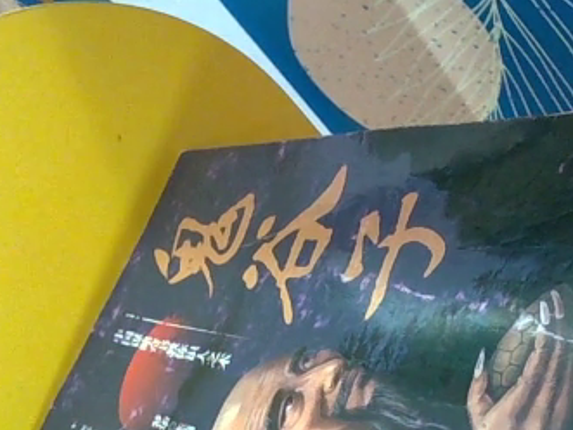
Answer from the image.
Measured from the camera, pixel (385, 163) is 7 inches away.
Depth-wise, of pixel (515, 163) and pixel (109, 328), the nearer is pixel (515, 163).
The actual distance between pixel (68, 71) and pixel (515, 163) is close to 7 inches.
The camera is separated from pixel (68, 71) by 10 inches.
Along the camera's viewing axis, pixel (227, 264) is 8 inches out.
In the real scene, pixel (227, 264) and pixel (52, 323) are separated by 3 inches, point to point.
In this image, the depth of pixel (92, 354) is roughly 9 inches.
